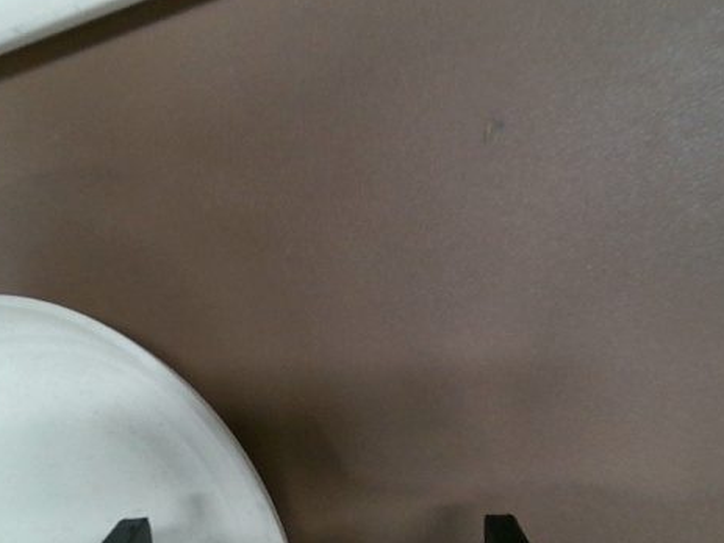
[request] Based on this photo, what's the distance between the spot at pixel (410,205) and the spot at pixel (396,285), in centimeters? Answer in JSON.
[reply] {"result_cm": 2.3}
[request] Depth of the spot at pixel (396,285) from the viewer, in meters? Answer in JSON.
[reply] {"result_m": 0.174}
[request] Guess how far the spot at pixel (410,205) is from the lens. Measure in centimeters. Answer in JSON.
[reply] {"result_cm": 17.3}
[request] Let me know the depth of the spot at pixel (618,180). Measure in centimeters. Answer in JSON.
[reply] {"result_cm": 16.0}
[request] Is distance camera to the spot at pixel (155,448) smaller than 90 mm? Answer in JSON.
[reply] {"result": false}
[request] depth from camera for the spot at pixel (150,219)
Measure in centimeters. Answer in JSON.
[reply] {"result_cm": 19.4}
